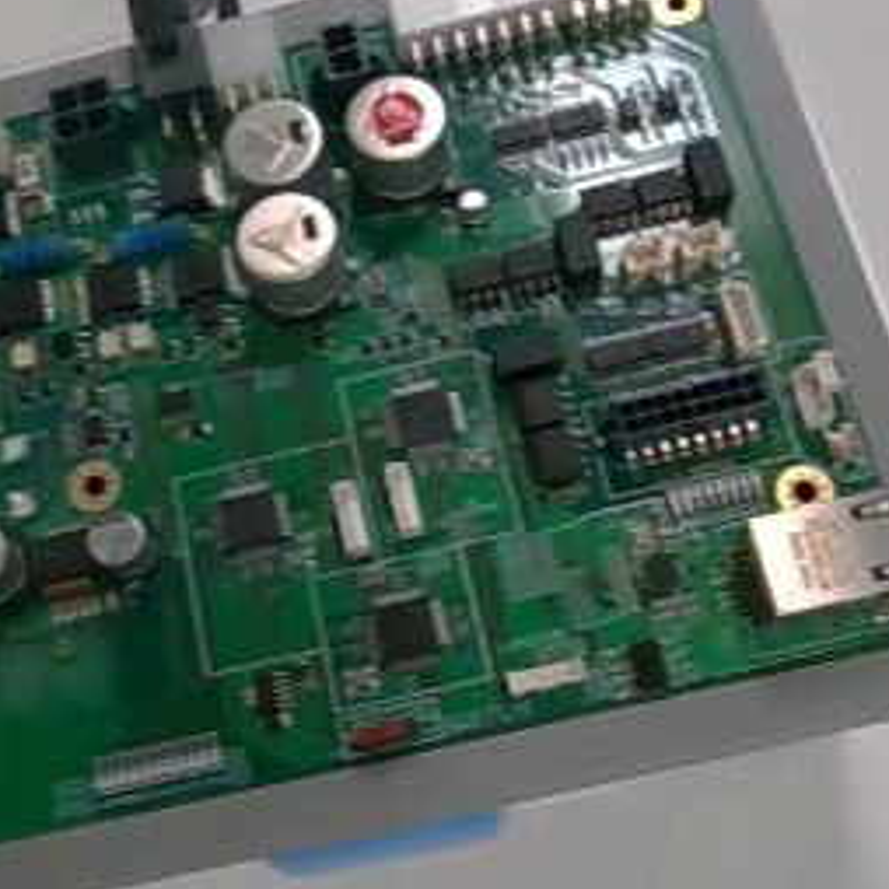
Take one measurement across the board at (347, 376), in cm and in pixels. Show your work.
Actual size ~ 13.4 cm
Edge pixels: (278, 50), (426, 745)
Size in the image = sqrt((426 - 278)**2 + (745 - 50)**2) = 711 px
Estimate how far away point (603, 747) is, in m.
0.222
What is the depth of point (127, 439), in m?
0.251
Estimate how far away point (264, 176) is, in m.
0.247
